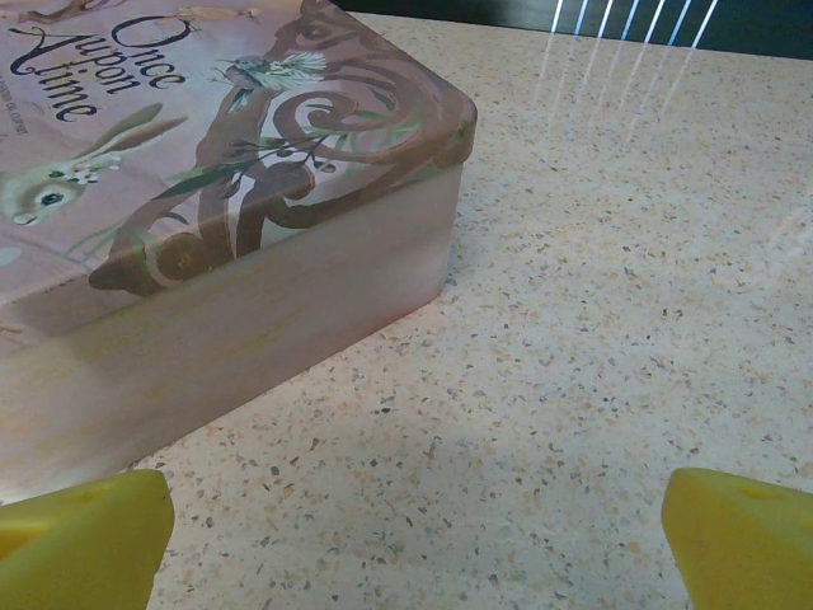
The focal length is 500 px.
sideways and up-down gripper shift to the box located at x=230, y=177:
Left by 48 millimeters, up by 46 millimeters.
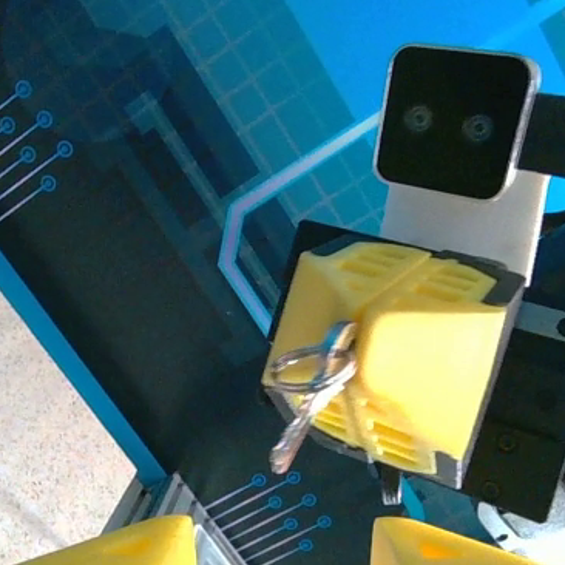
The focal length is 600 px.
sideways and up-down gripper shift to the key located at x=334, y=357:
Right by 9 millimeters, up by 16 millimeters.
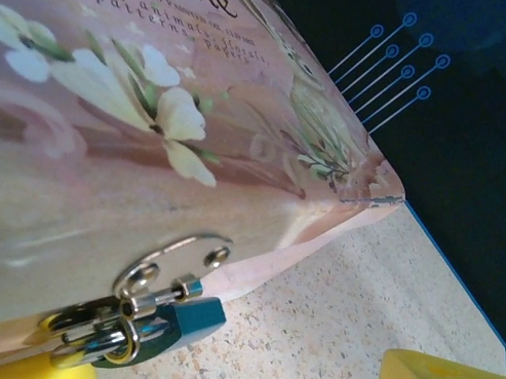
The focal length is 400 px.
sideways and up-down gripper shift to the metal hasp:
Left by 25 millimeters, up by 19 millimeters.
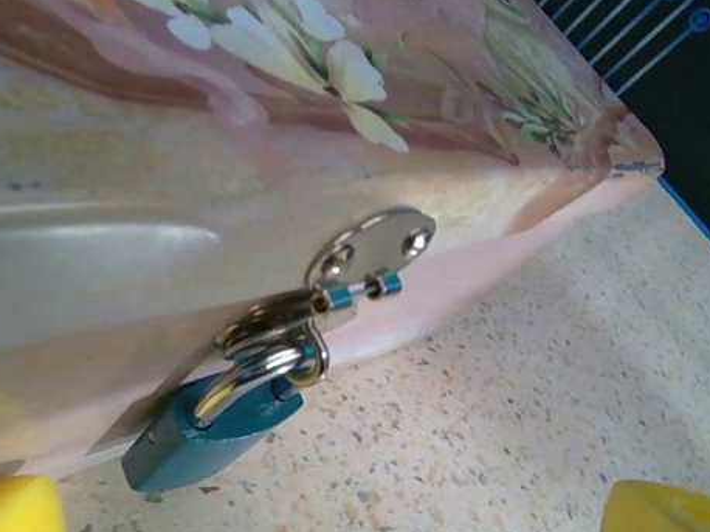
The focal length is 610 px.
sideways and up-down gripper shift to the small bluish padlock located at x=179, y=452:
Left by 25 millimeters, up by 4 millimeters.
